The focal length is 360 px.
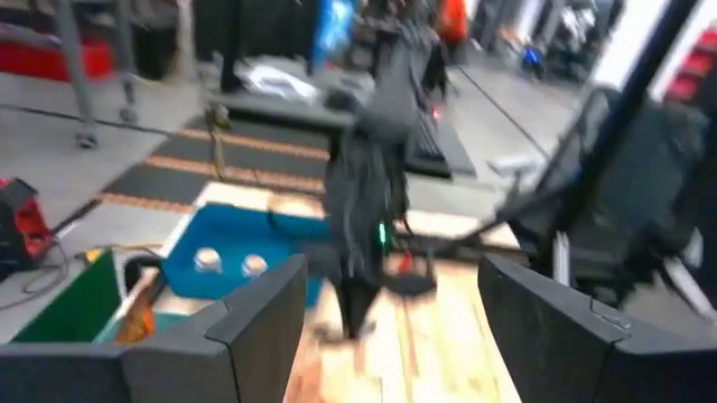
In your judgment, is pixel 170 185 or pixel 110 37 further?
pixel 110 37

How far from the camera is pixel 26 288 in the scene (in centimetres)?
154.2

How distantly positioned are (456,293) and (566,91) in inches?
245.35

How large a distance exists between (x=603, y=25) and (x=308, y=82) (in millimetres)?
5768

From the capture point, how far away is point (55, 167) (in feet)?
7.689

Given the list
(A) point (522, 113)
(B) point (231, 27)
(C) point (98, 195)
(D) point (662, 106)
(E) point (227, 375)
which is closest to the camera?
(E) point (227, 375)

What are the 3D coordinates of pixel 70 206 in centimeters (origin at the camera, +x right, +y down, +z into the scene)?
(-165.3, 0.9, 203.5)

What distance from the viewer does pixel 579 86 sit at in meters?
5.596

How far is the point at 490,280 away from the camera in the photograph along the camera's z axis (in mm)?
99

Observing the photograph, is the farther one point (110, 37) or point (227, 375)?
point (110, 37)

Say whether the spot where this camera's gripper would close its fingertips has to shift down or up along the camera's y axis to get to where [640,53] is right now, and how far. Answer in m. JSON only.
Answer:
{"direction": "up", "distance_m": 0.265}

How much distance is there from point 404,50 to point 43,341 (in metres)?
0.828

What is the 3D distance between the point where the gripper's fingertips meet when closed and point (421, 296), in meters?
0.295

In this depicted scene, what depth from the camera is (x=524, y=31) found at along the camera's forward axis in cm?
559.5

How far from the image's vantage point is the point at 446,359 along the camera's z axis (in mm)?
573

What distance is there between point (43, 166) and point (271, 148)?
5.014 ft

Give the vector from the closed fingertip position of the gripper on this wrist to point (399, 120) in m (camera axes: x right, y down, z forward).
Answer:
(0.032, -0.113, 0.294)

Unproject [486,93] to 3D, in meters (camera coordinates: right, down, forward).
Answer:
(1.933, -1.725, 5.591)

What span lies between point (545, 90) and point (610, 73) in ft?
8.688

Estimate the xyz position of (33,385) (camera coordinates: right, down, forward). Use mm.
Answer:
(-33, 18, 36)

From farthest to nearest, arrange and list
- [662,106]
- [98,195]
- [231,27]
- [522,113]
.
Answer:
1. [522,113]
2. [98,195]
3. [662,106]
4. [231,27]

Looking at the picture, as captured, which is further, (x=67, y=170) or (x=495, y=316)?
(x=67, y=170)

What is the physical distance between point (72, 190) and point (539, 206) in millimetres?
2541

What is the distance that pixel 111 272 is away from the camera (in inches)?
33.96

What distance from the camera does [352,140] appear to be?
40.2cm

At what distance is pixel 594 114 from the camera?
1570mm

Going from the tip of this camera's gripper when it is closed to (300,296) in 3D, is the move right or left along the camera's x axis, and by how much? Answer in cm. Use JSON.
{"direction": "left", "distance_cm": 2.7}
